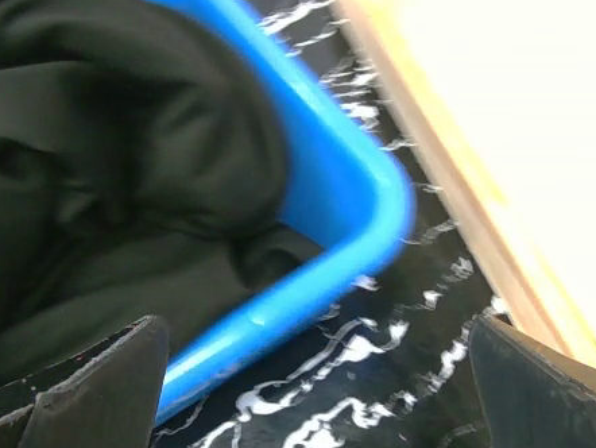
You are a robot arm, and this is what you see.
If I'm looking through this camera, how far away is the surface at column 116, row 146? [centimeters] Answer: 21.6 centimeters
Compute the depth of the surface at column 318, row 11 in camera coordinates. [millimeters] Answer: 507 millimeters
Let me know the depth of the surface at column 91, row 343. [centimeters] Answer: 20.6 centimeters
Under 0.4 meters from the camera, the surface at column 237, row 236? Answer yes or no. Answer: Yes
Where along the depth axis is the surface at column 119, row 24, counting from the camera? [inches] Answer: 7.5 inches
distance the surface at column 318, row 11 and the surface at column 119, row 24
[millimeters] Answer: 352 millimeters
